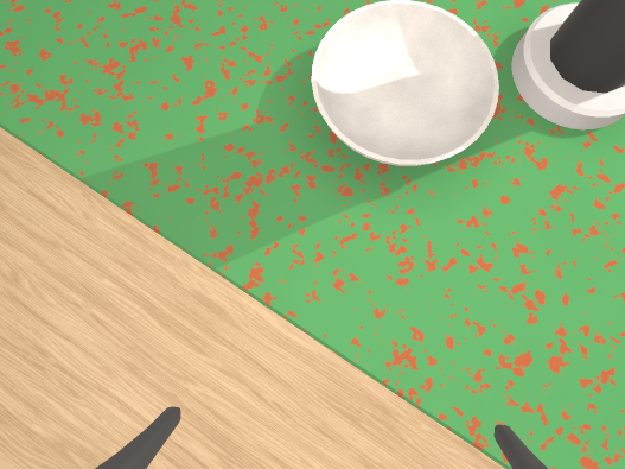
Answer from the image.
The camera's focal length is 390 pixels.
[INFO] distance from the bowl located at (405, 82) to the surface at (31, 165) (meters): 0.97
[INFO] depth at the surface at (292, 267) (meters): 0.24
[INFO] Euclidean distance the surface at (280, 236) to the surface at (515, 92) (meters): 0.19
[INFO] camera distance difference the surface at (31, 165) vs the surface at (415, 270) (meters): 0.69
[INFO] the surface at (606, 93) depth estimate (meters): 0.24
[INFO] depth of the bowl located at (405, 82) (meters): 0.26
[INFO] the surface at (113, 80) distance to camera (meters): 0.28
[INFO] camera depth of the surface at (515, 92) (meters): 0.27
